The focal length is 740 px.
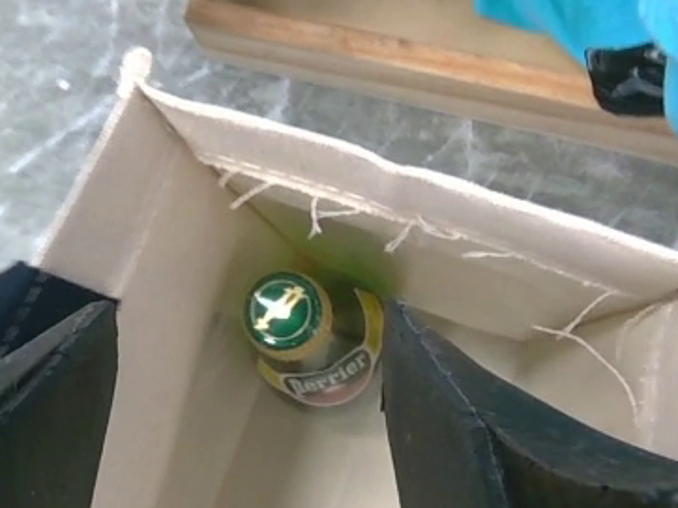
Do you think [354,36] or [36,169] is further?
[36,169]

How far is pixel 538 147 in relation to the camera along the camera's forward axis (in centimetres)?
42.6

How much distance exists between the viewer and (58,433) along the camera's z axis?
0.355 feet

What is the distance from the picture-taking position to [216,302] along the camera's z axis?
245 millimetres

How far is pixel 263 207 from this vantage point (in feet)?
0.737

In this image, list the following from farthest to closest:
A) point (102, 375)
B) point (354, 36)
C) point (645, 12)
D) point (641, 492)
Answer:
point (354, 36), point (645, 12), point (102, 375), point (641, 492)

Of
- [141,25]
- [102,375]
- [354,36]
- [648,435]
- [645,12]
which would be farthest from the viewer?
[141,25]

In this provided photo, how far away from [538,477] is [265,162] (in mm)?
129

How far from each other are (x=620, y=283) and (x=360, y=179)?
0.062m

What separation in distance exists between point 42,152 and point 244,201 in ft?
0.936

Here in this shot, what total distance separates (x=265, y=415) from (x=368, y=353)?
5.14 inches

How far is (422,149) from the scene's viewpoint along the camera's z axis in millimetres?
432

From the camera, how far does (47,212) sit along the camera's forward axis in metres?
0.447

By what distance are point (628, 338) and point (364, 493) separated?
24.7 cm

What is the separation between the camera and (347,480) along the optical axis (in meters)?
0.395

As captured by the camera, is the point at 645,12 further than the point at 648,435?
Yes

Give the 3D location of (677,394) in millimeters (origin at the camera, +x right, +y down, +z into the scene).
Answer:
(67, 28, 154)

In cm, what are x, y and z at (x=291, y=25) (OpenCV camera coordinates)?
(-2.6, -12.5, 39.8)

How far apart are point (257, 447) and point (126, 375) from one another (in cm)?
20.8

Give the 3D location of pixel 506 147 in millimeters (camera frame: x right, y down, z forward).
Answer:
(94, -61, 428)

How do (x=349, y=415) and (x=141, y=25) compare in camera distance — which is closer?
(x=349, y=415)

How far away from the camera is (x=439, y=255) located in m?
0.201

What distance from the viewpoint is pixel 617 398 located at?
177 millimetres
